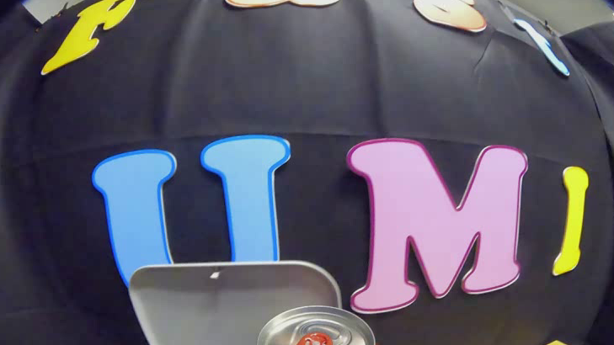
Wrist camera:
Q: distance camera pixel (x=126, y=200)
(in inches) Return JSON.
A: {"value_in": 14.5}
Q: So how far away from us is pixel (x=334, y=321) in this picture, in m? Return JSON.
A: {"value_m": 0.106}
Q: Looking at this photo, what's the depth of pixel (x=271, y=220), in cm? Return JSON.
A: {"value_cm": 38.3}
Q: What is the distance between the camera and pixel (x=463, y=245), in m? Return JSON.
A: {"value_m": 0.390}
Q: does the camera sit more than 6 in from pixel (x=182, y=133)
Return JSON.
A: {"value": true}
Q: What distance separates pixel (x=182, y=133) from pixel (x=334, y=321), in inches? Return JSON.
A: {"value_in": 15.1}
